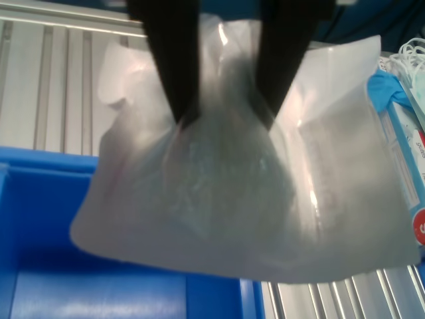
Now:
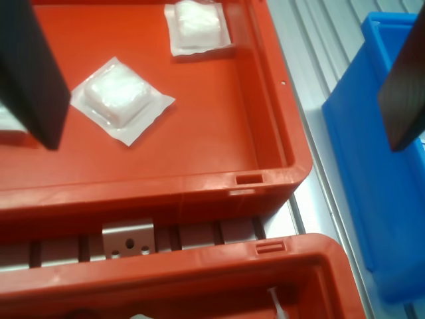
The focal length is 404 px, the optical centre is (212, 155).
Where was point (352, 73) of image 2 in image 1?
out of view
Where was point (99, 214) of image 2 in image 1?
out of view
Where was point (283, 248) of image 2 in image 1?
out of view
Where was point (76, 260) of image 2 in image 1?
out of view
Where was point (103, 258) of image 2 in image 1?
out of view
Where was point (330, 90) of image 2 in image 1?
hidden
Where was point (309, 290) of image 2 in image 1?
out of view
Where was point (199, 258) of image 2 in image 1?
out of view
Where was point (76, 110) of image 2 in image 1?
out of view
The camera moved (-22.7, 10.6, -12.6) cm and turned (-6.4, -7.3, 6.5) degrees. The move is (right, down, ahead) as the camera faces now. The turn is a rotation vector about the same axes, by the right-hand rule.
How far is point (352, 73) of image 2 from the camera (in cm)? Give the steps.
Match in image 1: out of view, so can't triangulate
Depth ≈ 39.0 cm
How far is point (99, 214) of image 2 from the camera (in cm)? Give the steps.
Match in image 1: out of view, so can't triangulate
Depth ≈ 31.6 cm
